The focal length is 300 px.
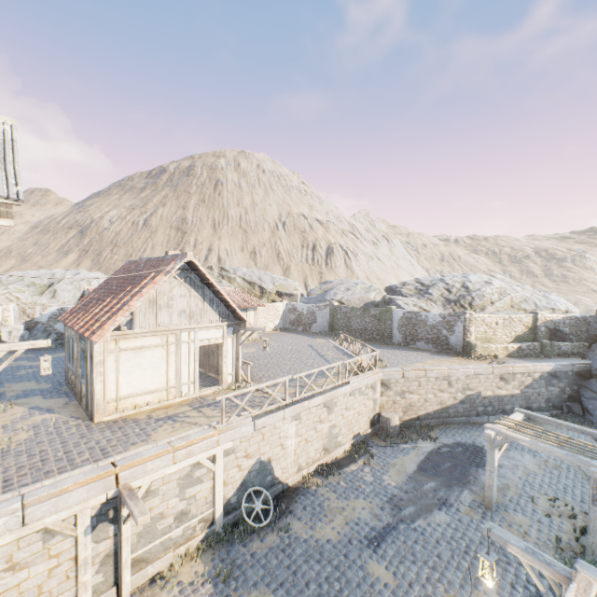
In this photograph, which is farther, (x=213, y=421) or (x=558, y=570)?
(x=213, y=421)

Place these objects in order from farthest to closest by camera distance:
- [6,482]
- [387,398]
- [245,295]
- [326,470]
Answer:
1. [245,295]
2. [387,398]
3. [326,470]
4. [6,482]

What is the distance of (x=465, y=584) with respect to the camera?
824 cm

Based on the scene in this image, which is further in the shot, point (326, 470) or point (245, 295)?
point (245, 295)

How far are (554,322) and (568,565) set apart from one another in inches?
782

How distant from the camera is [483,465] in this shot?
543 inches

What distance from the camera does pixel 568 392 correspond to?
64.2 ft

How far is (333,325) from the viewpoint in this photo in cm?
3016

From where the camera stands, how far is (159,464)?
8305 millimetres

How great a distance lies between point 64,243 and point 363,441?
7330cm

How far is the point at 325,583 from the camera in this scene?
820 cm

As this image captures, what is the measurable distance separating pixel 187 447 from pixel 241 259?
5176 centimetres

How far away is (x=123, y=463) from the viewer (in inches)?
308

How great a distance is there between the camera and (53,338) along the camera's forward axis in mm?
22234

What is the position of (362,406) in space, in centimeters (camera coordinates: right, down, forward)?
(340, 574, 1589)

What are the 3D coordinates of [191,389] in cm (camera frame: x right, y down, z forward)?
(-457, 389, 1277)

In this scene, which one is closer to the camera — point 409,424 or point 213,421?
point 213,421

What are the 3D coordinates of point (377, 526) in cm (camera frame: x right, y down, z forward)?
(269, 778, 1018)

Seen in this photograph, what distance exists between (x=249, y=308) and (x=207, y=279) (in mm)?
13795

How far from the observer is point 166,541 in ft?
28.3

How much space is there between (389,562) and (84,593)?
8.05 metres

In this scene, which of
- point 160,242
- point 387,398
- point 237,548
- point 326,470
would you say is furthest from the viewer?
point 160,242

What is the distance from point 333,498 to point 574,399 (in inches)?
738
